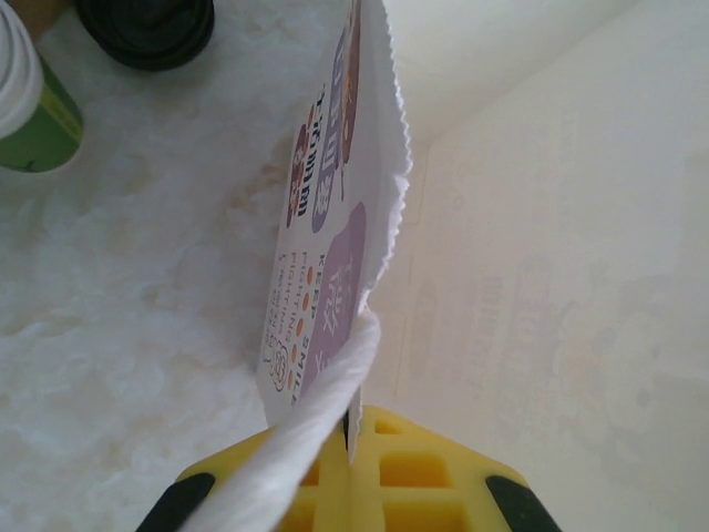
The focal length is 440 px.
The estimated depth of pixel (x=110, y=368) from the camera is 12.5 inches.
From the lens, pixel (x=54, y=333) is about 12.3 inches away.
The camera is separated from pixel (x=67, y=437) by 12.2 inches.
In this image, the depth of pixel (x=51, y=487) is roughly 12.1 inches.
The camera is separated from pixel (x=76, y=284) by 12.4 inches.
The distance separating pixel (x=67, y=437) and pixel (x=51, y=487) is roughly 1.4 inches.
From the viewpoint of this photo, pixel (x=205, y=438) is 12.9 inches away.
distance from pixel (x=205, y=438) to pixel (x=110, y=368) is roughly 3.4 inches
